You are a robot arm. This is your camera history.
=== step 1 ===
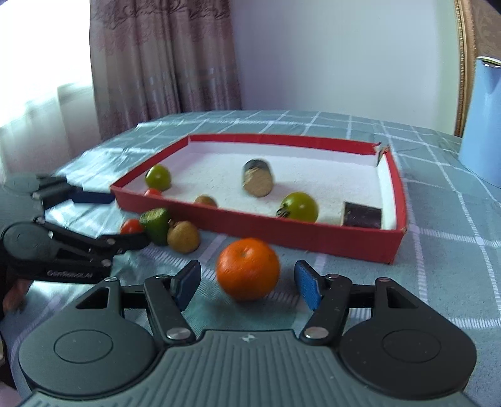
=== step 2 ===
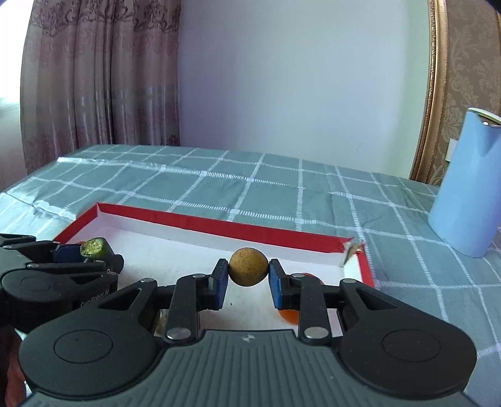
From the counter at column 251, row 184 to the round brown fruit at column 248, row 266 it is 29.3 centimeters.
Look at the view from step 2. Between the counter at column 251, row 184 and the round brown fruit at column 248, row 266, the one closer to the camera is the round brown fruit.
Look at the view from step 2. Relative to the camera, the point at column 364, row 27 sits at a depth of 65.2 centimeters.
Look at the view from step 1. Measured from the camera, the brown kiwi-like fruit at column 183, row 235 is 19.0 centimeters away.
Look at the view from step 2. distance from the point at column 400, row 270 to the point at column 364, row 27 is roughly 96.6 centimeters
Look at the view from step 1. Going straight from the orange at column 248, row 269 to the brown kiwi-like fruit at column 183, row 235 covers 8.3 centimeters.
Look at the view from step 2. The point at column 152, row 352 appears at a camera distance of 4.6 centimeters.
